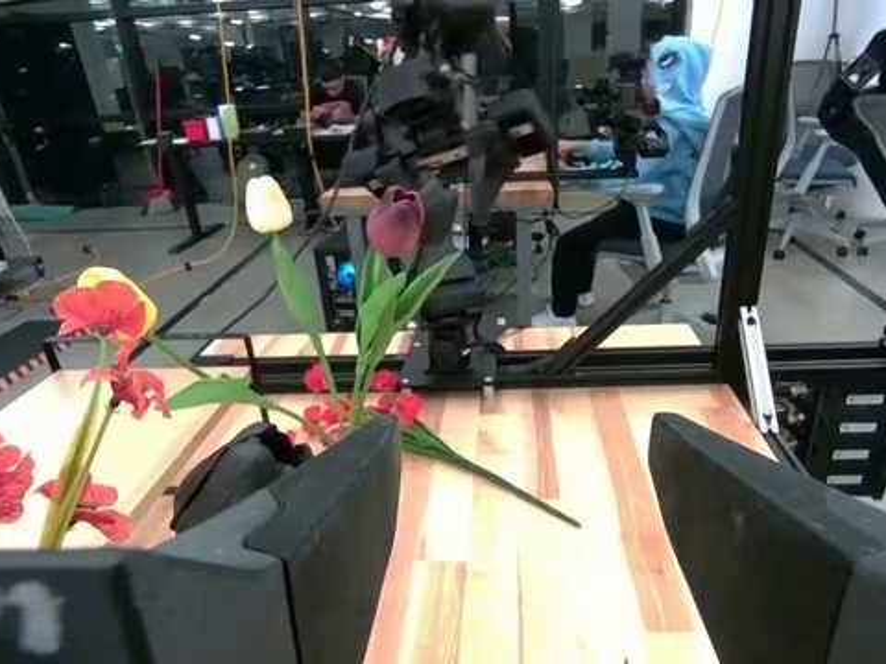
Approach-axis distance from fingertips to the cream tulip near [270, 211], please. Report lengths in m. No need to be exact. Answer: Around 0.39 m.
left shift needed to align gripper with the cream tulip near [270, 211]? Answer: Yes.
